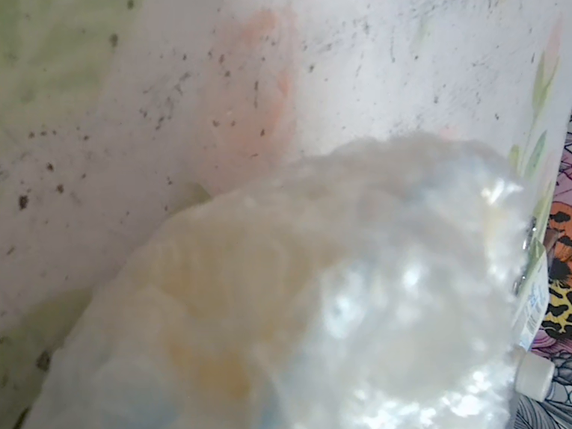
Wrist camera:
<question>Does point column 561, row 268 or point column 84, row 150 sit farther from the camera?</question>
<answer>Point column 561, row 268</answer>
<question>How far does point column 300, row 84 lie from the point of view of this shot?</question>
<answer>6 in</answer>
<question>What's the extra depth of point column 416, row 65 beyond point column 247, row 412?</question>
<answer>5 in</answer>
